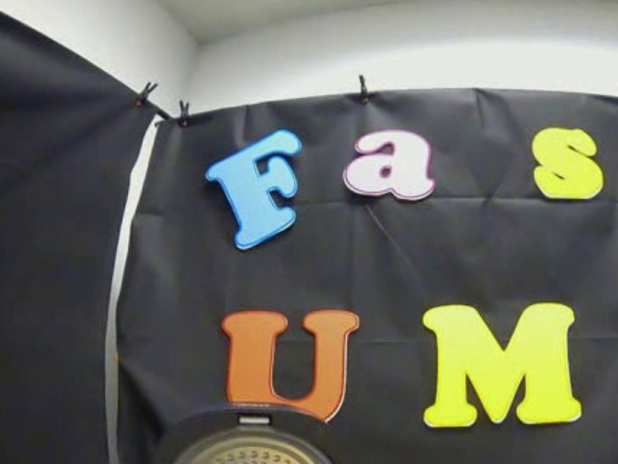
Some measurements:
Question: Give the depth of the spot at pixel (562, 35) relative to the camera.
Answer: about 51.9 in

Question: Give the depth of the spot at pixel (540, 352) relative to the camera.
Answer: about 32.7 in

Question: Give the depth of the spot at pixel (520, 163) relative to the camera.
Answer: about 41.2 in

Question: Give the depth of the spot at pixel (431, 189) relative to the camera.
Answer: about 42.3 in

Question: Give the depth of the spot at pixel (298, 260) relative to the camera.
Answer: about 42.0 in

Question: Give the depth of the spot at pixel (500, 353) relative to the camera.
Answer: about 33.6 in

